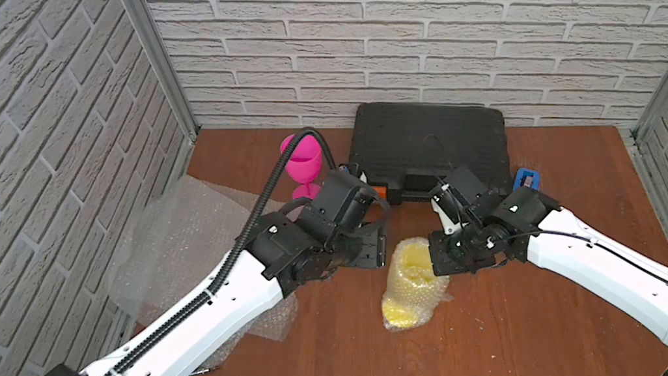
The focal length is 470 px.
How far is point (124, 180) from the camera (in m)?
0.970
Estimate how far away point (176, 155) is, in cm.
121.3
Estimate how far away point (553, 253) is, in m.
0.532
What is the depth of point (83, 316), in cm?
84.4
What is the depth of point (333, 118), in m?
1.239
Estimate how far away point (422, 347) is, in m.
0.878
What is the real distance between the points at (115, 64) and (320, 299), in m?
0.616
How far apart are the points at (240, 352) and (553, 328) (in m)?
0.590
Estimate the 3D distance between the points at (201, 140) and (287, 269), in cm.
89.0
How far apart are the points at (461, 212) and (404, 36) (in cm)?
56.6
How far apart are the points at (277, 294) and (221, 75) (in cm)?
80.6
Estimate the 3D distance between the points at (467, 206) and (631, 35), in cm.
71.6
